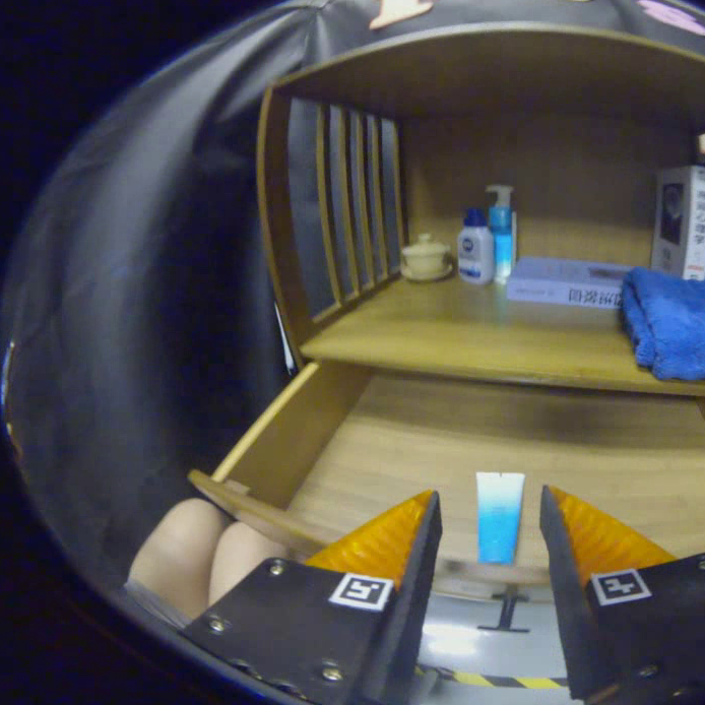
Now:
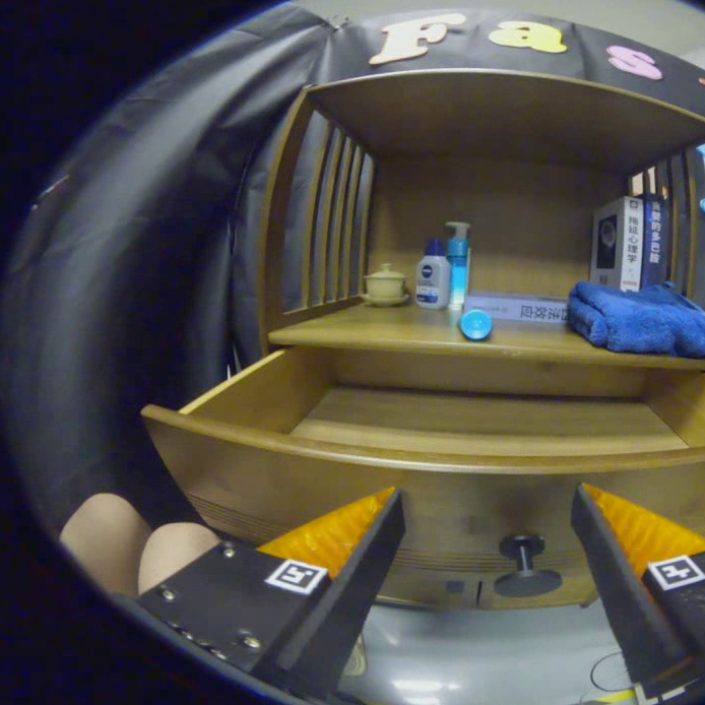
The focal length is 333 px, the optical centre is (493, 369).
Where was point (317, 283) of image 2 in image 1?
[347, 274]
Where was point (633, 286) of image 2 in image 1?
[699, 273]
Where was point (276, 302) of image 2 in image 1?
[302, 309]
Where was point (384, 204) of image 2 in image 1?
[416, 170]
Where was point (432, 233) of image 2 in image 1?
[471, 200]
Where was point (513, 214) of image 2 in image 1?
[564, 174]
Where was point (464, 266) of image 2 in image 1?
[510, 235]
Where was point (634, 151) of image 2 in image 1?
[699, 109]
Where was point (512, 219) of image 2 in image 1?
[563, 180]
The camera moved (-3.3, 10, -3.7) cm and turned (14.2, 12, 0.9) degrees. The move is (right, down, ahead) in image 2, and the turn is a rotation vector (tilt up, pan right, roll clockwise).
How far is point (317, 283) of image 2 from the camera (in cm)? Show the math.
Same point in image 1: (347, 274)
Lens distortion: too large to triangulate
Depth ≈ 44.4 cm
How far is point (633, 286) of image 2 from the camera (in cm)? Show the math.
Same point in image 1: (699, 273)
Lens distortion: too large to triangulate
Depth ≈ 48.2 cm
